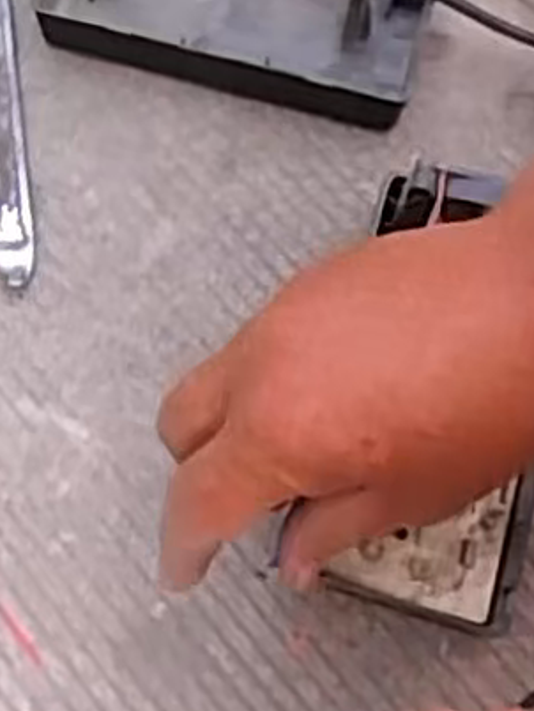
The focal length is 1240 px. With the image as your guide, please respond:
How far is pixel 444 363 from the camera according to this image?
1.014 ft

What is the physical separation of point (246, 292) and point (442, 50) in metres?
0.134

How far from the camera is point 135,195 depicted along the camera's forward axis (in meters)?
0.484

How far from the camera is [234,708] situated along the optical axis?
0.436 meters

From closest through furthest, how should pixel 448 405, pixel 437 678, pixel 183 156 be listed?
1. pixel 448 405
2. pixel 437 678
3. pixel 183 156

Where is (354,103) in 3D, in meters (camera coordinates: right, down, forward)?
(0.034, -0.097, 0.476)

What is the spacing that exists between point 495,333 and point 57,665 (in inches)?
8.46

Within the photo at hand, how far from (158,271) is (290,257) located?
51 millimetres

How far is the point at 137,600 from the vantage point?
442 mm

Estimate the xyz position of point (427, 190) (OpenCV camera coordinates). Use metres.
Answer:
(0.055, -0.058, 0.432)

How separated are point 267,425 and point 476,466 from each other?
5.3 cm

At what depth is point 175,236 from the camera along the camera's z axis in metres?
0.480

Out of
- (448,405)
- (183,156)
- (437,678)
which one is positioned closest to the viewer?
(448,405)

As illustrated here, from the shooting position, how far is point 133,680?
43.6cm

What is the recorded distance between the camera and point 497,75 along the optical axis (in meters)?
0.502

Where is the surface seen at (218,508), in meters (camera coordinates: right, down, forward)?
(-0.013, 0.041, 0.337)

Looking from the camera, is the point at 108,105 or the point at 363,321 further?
the point at 108,105

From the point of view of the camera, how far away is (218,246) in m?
0.480

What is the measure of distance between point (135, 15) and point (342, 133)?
0.326 ft

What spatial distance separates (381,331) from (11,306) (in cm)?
19.8

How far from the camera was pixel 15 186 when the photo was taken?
47.3cm
